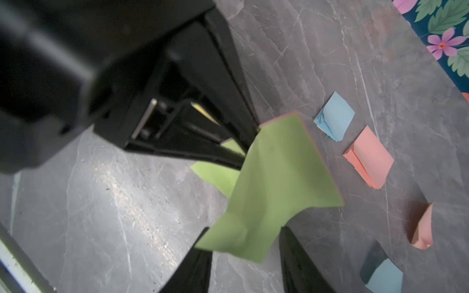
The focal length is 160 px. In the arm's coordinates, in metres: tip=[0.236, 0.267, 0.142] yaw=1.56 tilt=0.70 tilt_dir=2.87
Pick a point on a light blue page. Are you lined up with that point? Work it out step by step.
Light blue page: pixel (385, 282)
Where the gripper would land if lowered straight down: (222, 204)
Error right in the picture ≈ 0.249 m
Error up in the picture ≈ -0.112 m
Picture right, in the arm's axes = (cos(yaw), sin(yaw)) = (cos(1.56), sin(1.56)) = (0.011, 1.000)
Picture up, in the arm's axes = (-sin(yaw), cos(yaw)) = (-1.000, 0.011)
Move = error right × picture right + error up × picture up = 0.249 × (0.011, 1.000) + (-0.112) × (-1.000, 0.011) = (0.115, 0.248) m
Target = tip + move = (0.236, 0.267) + (0.115, 0.248) = (0.351, 0.515) m
Distance to move = √(0.115² + 0.248²) = 0.273 m
Lined up (within 0.02 m)? 0.273 ≥ 0.02, so no
